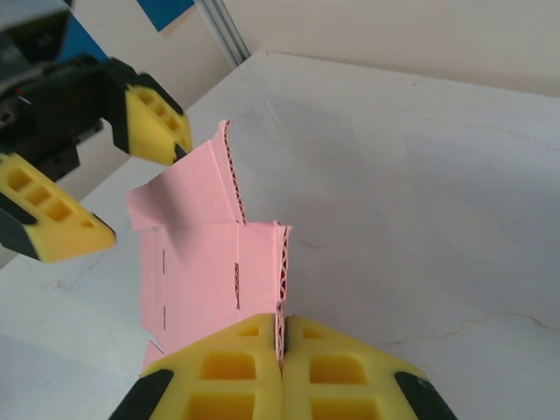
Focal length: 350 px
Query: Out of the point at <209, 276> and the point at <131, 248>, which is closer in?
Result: The point at <209, 276> is nearer.
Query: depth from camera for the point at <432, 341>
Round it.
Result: Somewhere near 10 inches.
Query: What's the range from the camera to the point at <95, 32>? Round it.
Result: Its depth is about 24 inches.
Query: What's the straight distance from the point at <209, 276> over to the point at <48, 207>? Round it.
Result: I get 3 inches.
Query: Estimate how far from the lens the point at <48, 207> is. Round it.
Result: The camera is 7 inches from the point at <48, 207>.
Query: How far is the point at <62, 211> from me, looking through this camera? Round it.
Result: That's 7 inches.
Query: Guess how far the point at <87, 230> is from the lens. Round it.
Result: It's roughly 7 inches from the lens.
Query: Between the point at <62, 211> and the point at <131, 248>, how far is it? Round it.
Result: Roughly 13 inches.
